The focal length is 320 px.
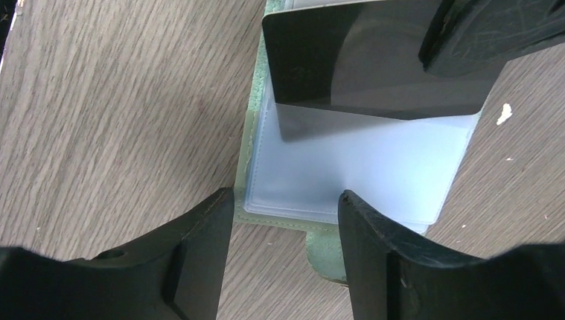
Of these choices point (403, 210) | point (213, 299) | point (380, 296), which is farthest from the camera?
point (403, 210)

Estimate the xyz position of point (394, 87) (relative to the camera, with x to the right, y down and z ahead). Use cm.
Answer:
(4.3, -2.8, 12.2)

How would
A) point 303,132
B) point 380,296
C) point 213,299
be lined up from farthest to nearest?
point 303,132, point 213,299, point 380,296

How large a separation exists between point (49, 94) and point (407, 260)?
0.454 ft

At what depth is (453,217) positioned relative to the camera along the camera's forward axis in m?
0.177

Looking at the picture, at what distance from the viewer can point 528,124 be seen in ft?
0.501

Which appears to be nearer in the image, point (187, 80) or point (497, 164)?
point (187, 80)

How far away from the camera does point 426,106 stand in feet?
0.421

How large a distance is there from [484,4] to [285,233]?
0.129 metres

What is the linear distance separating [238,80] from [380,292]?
0.092 metres

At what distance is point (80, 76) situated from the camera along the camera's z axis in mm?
123

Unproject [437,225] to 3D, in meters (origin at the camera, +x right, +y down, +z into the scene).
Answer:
(0.087, 0.037, 0.179)

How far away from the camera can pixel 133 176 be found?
0.146 metres

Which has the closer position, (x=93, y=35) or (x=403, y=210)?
(x=93, y=35)

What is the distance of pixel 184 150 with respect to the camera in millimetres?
142

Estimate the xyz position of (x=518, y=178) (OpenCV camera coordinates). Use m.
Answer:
(0.127, 0.010, 0.168)

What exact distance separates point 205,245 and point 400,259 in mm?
59

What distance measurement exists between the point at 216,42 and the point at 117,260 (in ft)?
0.281

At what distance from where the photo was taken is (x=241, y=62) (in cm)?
12.6

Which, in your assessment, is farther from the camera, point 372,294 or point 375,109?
point 375,109

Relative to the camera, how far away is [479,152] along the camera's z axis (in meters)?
0.158

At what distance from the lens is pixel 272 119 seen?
0.429 feet
